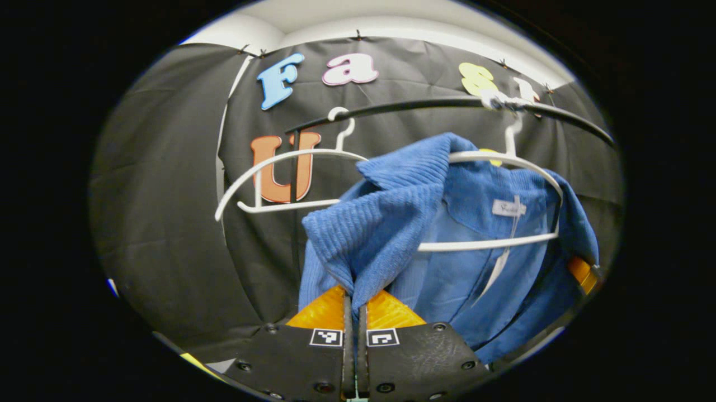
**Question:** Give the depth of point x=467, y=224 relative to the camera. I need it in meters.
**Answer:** 0.142

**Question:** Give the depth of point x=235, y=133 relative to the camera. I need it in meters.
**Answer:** 0.579

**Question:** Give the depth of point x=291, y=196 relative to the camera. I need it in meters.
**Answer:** 0.405

